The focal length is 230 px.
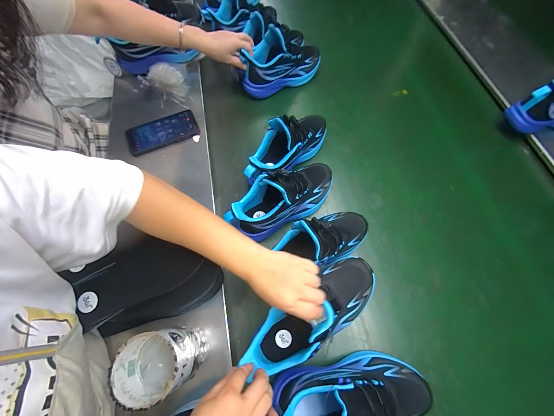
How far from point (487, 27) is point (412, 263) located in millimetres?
859

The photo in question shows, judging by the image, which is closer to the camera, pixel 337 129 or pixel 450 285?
pixel 450 285

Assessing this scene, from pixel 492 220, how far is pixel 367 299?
0.437 meters

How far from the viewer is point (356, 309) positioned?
0.370 metres

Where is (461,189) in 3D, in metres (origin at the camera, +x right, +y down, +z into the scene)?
(0.450, -0.045, 0.570)

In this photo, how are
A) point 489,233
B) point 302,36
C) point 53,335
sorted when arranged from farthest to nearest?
point 302,36 → point 489,233 → point 53,335

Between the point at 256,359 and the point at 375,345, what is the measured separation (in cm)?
22.2

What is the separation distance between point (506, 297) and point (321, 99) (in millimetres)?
602

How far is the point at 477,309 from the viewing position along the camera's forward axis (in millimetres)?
434

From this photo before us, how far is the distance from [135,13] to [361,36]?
737mm

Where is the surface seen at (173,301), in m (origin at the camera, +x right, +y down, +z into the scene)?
(-0.159, 0.144, 0.360)

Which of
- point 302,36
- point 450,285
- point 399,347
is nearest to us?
point 399,347

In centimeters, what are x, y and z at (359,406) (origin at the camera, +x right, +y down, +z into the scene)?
(10.4, 25.1, 29.6)

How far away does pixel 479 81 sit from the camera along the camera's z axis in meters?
0.648

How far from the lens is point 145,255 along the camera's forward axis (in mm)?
378

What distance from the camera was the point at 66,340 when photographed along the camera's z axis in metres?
0.203

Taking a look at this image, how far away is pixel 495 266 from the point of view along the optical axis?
47.7 centimetres

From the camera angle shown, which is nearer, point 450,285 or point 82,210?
point 82,210

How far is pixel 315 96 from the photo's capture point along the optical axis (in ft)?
2.138

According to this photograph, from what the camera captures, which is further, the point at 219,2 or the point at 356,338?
the point at 219,2

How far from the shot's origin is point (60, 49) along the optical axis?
726 millimetres

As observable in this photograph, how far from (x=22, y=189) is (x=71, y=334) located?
0.134 meters

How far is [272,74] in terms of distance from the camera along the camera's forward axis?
603 millimetres
